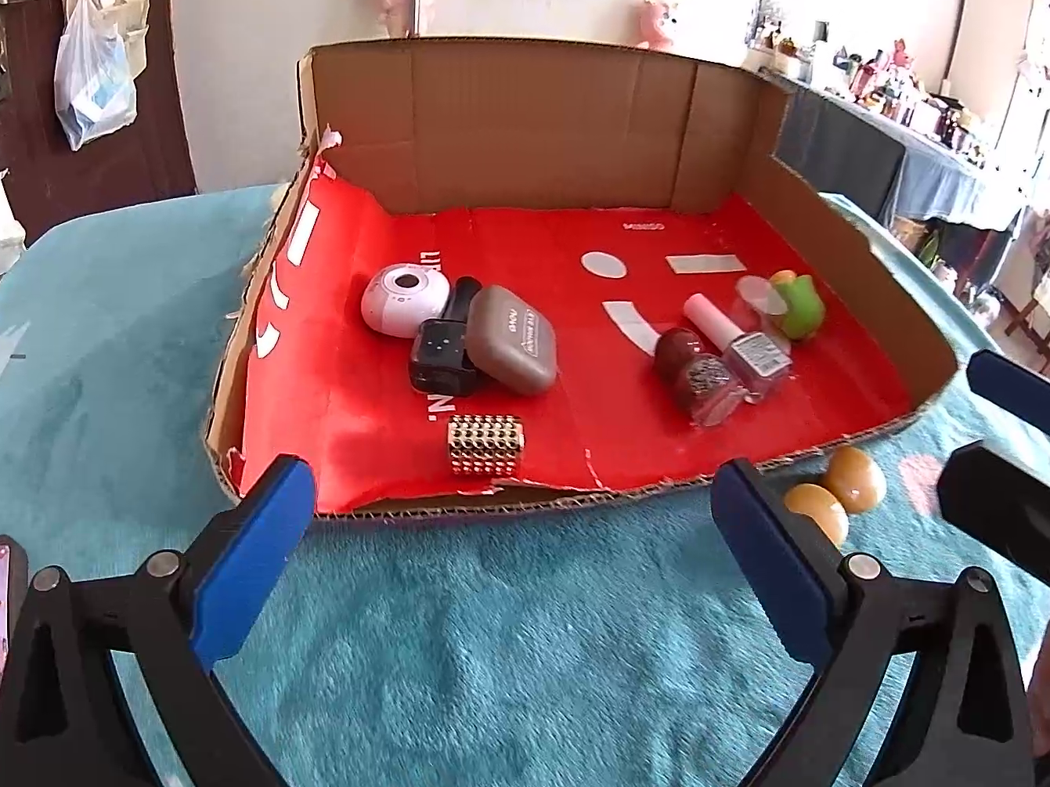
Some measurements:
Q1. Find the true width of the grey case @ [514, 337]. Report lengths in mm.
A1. About 52 millimetres.

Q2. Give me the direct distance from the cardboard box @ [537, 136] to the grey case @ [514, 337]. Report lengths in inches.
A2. About 7.4 inches.

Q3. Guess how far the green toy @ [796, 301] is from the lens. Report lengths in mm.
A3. About 272 millimetres.

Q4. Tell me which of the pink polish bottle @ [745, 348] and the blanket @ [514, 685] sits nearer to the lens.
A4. The blanket.

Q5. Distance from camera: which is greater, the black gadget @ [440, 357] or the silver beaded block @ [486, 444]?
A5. The black gadget.

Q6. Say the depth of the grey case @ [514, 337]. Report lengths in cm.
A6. About 22.6 centimetres.

